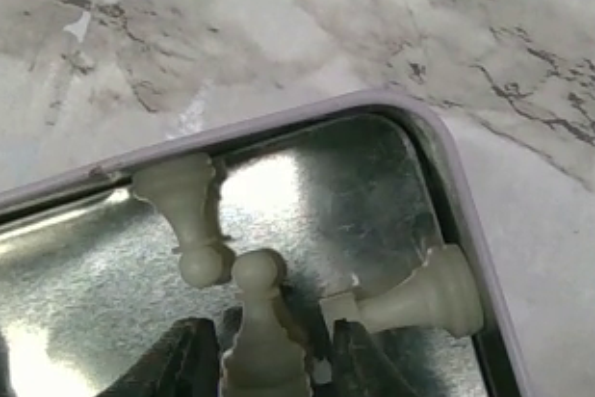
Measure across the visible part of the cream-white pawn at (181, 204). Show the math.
Real size ≈ 2.5 cm
Opposite edges: (167, 160), (209, 286)
Size in the image = √((209 − 167)² + (286 − 160)²) = 133 px
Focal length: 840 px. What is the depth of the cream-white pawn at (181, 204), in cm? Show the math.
Distance from the camera = focal length × real size ÷ size in the image = 840 × 2.5 ÷ 133 = 15.8 cm
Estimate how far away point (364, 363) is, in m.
0.117
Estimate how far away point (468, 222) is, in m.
0.159
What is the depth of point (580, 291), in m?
0.168
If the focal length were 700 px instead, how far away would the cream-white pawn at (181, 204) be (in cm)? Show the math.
Distance from the camera = focal length × real size ÷ size in the image = 700 × 2.5 ÷ 133 = 13.2 cm
